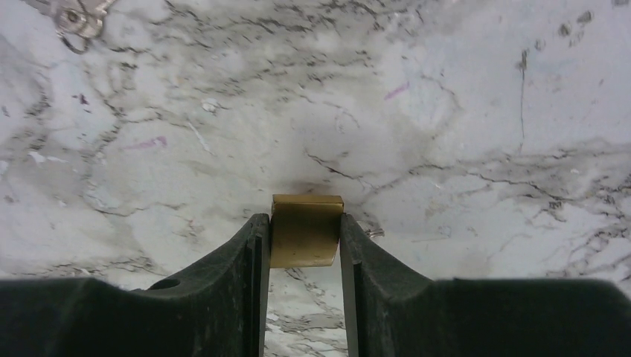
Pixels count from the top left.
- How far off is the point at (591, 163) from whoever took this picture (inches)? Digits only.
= 5.6
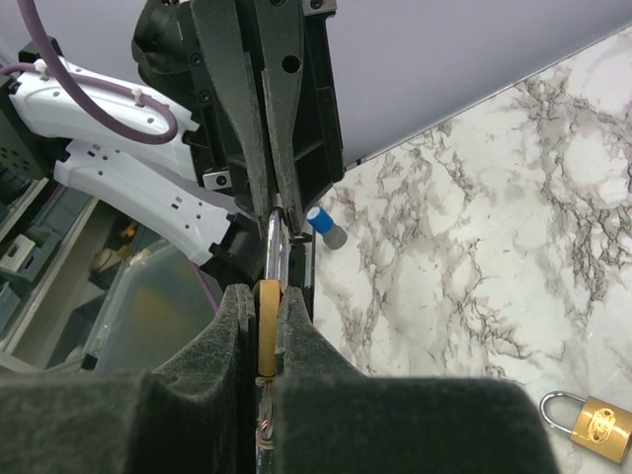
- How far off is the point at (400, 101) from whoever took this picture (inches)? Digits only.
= 27.7
